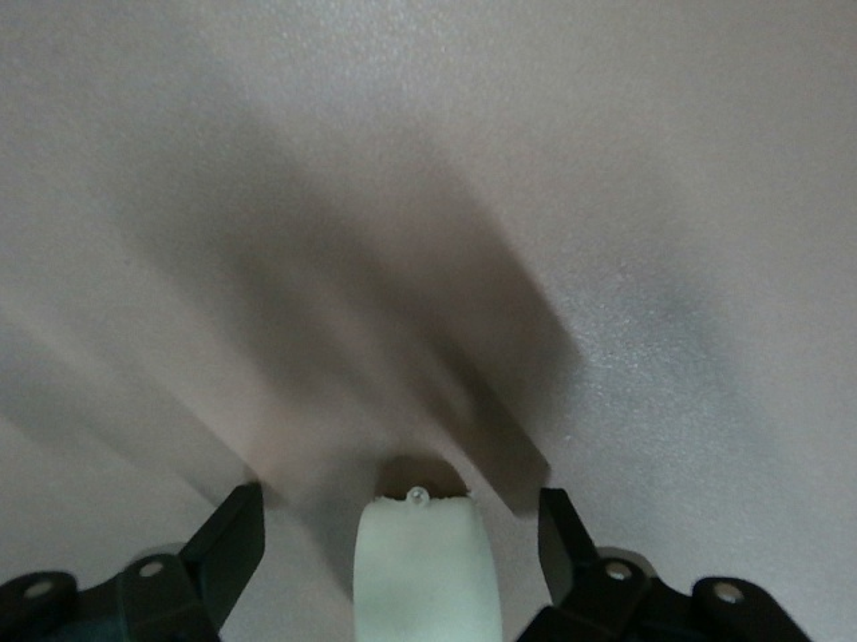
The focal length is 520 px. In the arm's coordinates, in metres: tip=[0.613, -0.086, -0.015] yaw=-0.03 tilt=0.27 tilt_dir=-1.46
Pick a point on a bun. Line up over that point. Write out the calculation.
Bun: pixel (418, 569)
Going straight down, the gripper lands at: (400, 522)
Error right in the picture ≈ 0.006 m
Error up in the picture ≈ 0.013 m (as if seen from straight overhead; perspective puts the point's pixel below the landing spot)
Picture right, in the arm's axes = (cos(yaw), sin(yaw)) = (cos(-0.03), sin(-0.03)) = (1.000, -0.030)
Picture up, in the arm's axes = (-sin(yaw), cos(yaw)) = (0.030, 1.000)
Move = error right · picture right + error up · picture up = 0.006 · (1.000, -0.030) + 0.013 · (0.030, 1.000) = (0.006, 0.013) m
New position = tip + move = (0.613, -0.086) + (0.006, 0.013) = (0.619, -0.073) m
Length of the move = √(0.006² + 0.013²) = 0.014 m
Lined up already (within 0.02 m)? 0.014 < 0.02, so yes
